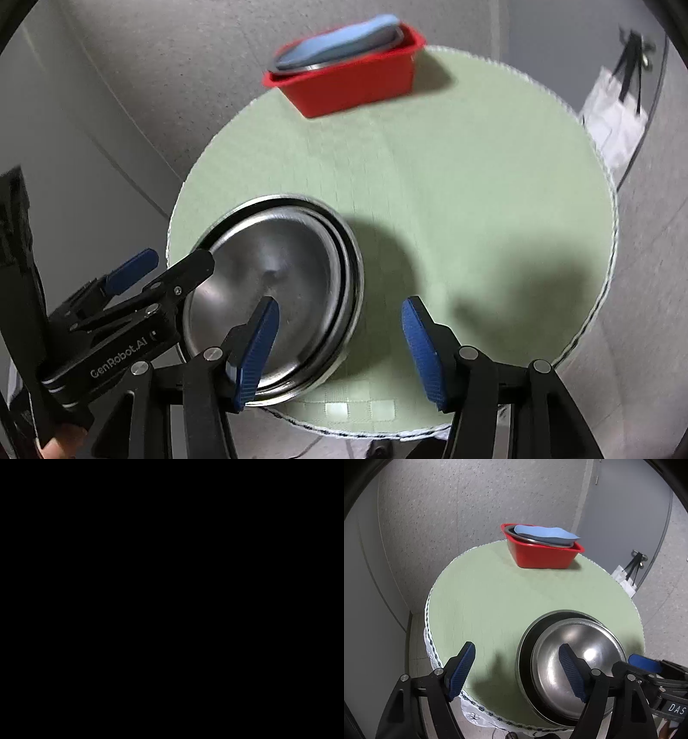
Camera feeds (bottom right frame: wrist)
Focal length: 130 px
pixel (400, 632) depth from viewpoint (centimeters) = 91.4
